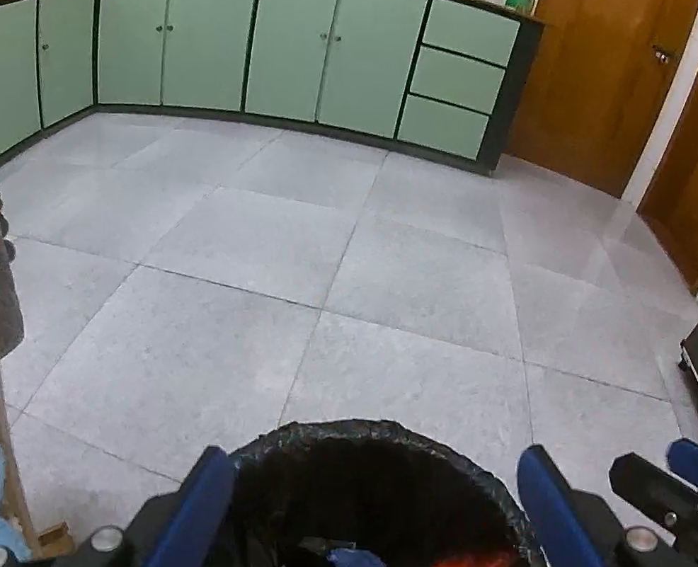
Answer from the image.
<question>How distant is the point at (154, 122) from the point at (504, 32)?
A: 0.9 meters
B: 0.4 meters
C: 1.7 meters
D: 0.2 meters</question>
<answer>C</answer>
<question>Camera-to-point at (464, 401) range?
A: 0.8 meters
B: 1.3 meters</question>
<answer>A</answer>
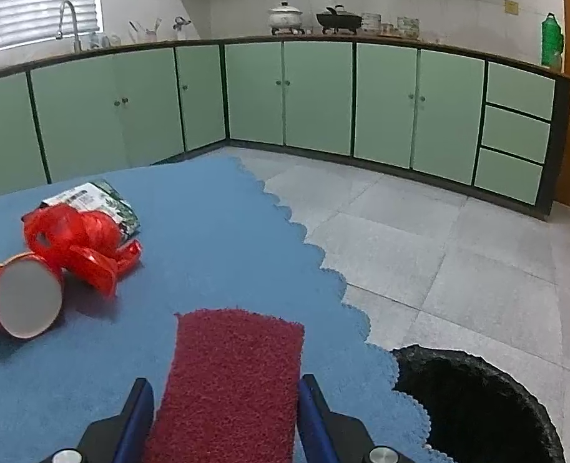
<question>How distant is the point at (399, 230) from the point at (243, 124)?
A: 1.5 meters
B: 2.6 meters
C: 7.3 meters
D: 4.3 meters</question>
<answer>A</answer>
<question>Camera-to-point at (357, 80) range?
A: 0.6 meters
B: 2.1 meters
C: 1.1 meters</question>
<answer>B</answer>
